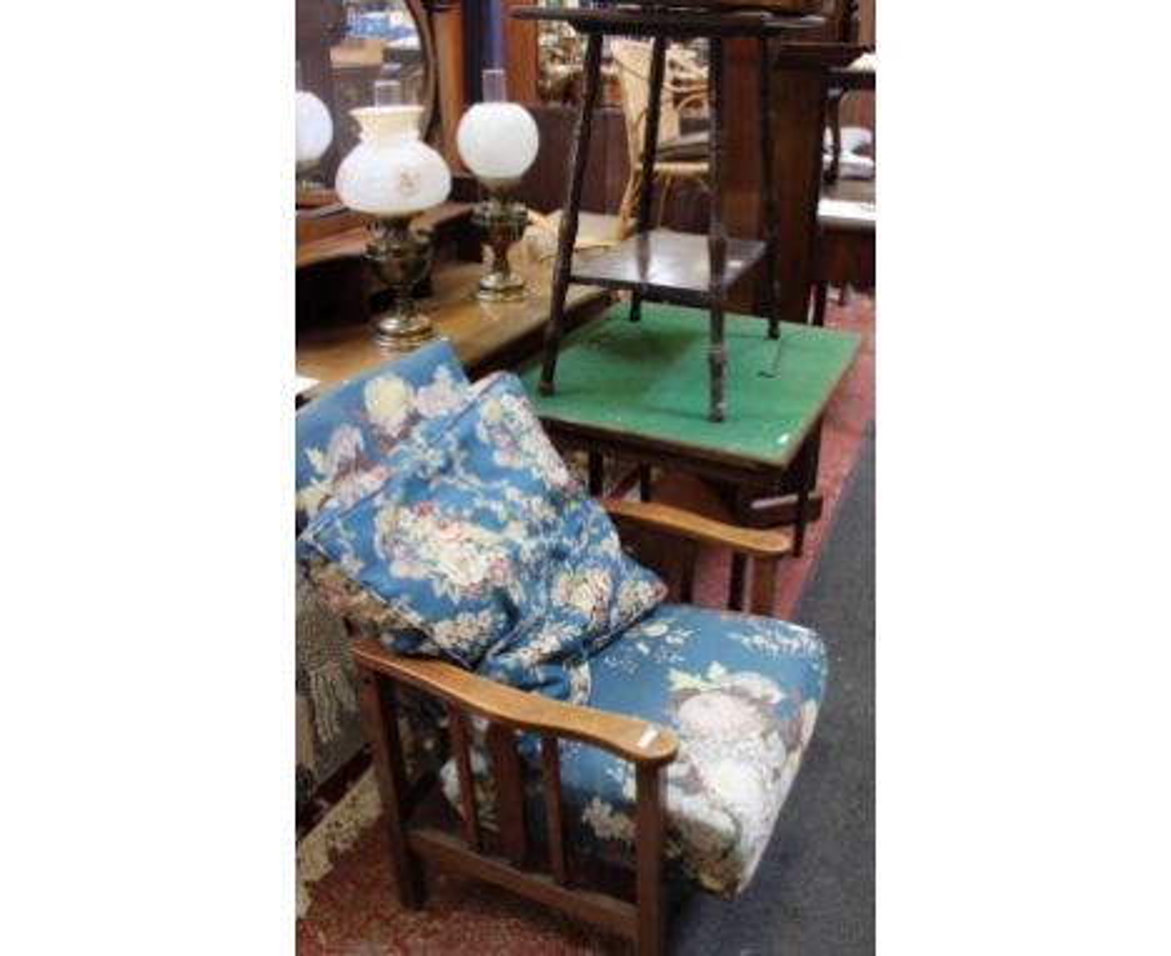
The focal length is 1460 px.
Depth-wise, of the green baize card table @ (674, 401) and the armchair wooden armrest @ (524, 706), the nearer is the armchair wooden armrest.
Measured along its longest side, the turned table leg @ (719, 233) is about 0.68 metres.
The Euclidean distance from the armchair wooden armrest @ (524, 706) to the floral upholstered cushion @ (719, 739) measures 0.34 metres.
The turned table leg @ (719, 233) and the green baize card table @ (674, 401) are 0.35 metres apart.
